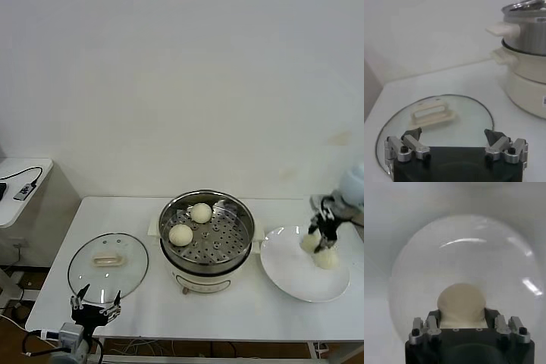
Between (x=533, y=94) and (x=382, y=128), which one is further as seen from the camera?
(x=382, y=128)

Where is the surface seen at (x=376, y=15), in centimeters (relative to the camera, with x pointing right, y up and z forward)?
(-28.1, 26.8, 56.8)

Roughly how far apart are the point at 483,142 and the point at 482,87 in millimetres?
220

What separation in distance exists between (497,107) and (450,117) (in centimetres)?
13.3

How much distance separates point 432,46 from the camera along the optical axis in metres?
0.644

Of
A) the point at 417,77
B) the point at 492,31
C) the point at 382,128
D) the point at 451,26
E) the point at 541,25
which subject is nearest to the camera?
the point at 541,25

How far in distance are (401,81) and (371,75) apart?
0.450 ft

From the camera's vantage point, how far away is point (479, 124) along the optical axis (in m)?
0.379

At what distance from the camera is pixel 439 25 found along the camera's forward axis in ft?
2.003

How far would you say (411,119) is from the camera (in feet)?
1.207

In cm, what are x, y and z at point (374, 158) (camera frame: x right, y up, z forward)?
(-17.4, -14.4, 34.0)

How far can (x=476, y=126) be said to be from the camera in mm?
376

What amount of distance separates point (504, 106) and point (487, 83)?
0.129m

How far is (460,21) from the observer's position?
612 mm

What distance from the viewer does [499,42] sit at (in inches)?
26.31

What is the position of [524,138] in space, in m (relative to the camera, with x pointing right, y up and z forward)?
(0.138, -0.094, 0.328)

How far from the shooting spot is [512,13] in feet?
1.025

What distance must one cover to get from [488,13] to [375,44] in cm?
44.5

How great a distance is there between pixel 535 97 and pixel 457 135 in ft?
0.606

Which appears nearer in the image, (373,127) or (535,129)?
(535,129)

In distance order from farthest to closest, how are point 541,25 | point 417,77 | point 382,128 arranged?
point 417,77
point 382,128
point 541,25

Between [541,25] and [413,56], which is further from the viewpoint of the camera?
[413,56]

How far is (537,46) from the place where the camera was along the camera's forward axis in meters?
0.289
